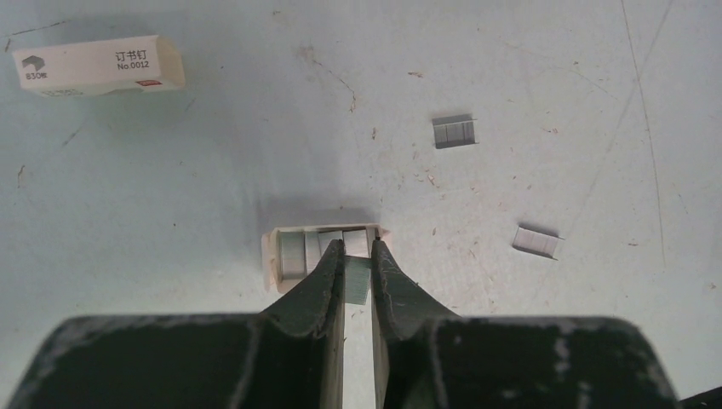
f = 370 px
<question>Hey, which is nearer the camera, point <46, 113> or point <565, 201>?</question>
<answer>Point <46, 113> is the nearer one.</answer>
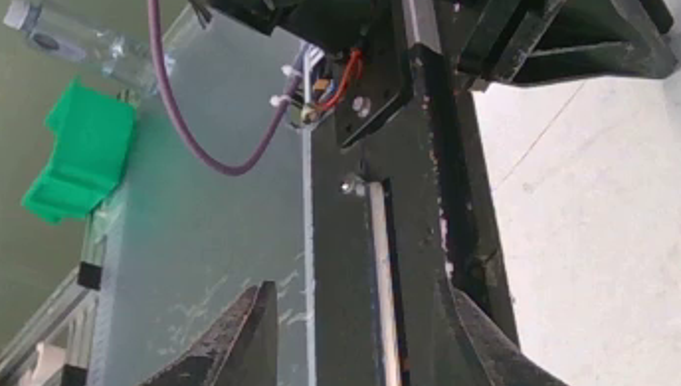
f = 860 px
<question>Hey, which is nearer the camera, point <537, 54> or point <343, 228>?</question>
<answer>Point <537, 54> is the nearer one.</answer>
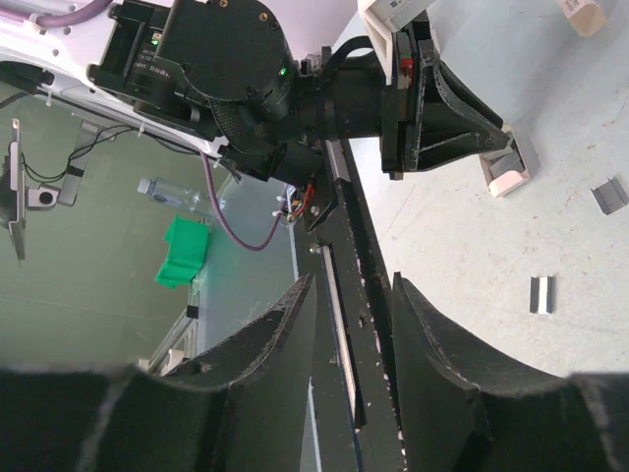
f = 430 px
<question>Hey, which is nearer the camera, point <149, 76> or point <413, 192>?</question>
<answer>Point <149, 76> is the nearer one.</answer>
